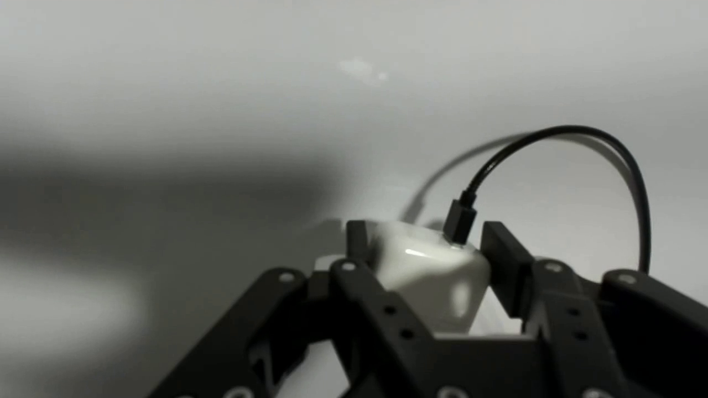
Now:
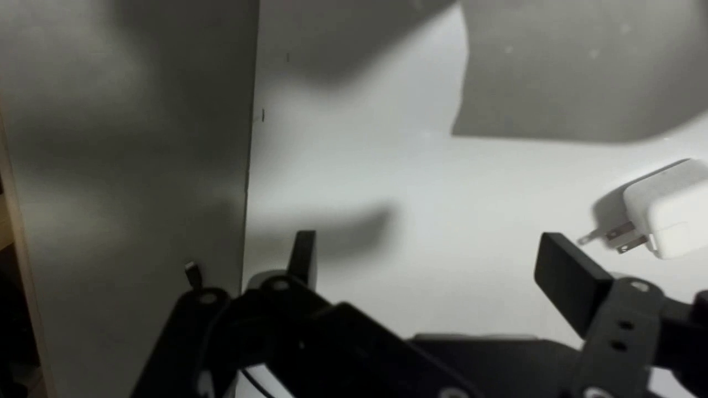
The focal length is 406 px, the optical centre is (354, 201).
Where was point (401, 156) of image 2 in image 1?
[54, 314]
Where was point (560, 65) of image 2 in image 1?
[154, 146]
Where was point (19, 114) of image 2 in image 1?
out of view
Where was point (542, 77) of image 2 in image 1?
[144, 167]
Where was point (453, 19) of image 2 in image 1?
out of view
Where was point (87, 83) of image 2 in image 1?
out of view
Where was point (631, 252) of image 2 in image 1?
hidden
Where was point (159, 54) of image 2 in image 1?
out of view
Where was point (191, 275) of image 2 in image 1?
out of view
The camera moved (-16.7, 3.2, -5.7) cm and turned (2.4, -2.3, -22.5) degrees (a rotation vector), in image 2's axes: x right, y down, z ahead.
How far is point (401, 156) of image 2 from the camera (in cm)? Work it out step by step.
Same point in image 1: (54, 314)
Lens distortion: small
Corrected for the turn = (54, 314) rotated by (-2.4, 2.3, 22.5) degrees = (54, 210)
Parallax in x = 54 - 401 = -347 px
Pixels from centre = 54 - 354 = -300 px
Depth = (focal length * move right - pixels from centre * move ahead) / parallax = (406 * (-16.7) - (-300) * (-5.7)) / (-347) = (-6780.2 - 1710) / (-347) = -8490.2 / (-347) = 24.5 cm
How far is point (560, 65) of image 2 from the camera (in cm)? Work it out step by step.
Same point in image 1: (154, 146)
Lens distortion: small
Corrected for the turn = (154, 146) rotated by (-2.4, 2.3, 22.5) degrees = (207, 96)
Parallax in x = 207 - 560 = -353 px
Pixels from centre = 207 - 354 = -147 px
Depth = (focal length * move right - pixels from centre * move ahead) / parallax = (406 * (-16.7) - (-147) * (-5.7)) / (-353) = (-6780.2 - 837.9) / (-353) = -7618.1 / (-353) = 21.6 cm
